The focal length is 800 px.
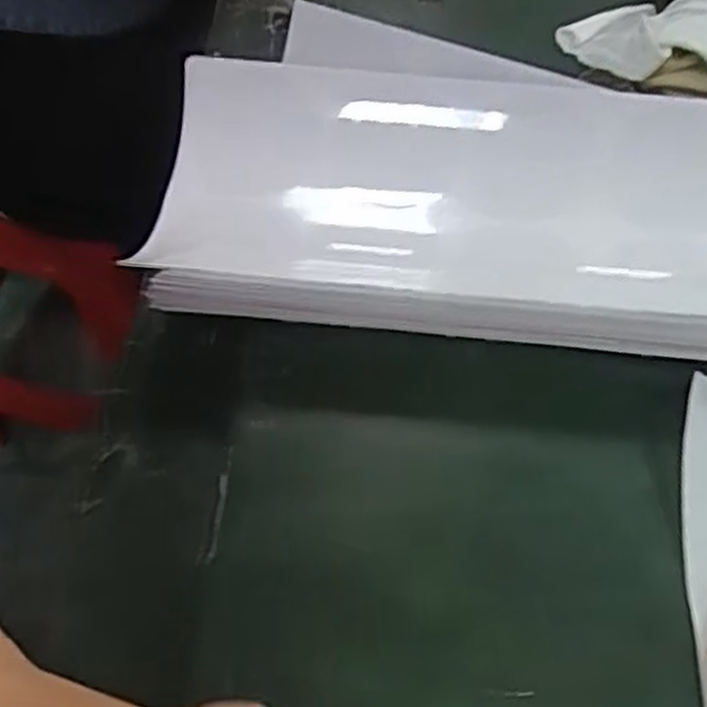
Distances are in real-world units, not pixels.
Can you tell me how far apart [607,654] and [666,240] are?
176 millimetres

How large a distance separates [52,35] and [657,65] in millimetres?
499

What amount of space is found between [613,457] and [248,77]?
23.6cm

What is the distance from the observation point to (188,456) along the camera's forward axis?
1.060 ft

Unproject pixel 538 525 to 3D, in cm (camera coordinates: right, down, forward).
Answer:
(6.8, 6.3, 28.7)

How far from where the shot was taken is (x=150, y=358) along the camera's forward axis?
358 millimetres

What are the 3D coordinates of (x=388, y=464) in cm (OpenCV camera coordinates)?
(1.4, 4.3, 30.6)

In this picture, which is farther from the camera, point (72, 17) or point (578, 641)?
point (72, 17)

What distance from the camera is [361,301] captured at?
313 mm

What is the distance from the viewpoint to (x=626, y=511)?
0.288 meters

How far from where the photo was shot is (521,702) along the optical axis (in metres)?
0.258

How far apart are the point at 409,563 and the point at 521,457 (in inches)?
2.35

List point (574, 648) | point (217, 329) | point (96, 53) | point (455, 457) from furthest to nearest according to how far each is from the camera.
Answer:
1. point (96, 53)
2. point (217, 329)
3. point (455, 457)
4. point (574, 648)

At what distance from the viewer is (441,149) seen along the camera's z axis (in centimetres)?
33.9

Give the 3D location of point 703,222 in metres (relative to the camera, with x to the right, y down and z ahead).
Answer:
(0.151, -0.056, 0.339)

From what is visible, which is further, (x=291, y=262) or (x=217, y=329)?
(x=217, y=329)

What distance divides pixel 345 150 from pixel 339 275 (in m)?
0.068

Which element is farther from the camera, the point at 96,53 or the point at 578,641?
the point at 96,53

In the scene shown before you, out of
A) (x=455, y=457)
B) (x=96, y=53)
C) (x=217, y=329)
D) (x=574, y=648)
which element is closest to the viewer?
(x=574, y=648)

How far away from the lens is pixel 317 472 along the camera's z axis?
1.010 ft

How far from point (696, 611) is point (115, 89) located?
2.031 ft

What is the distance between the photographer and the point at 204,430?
1.079ft

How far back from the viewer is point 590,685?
0.258 meters
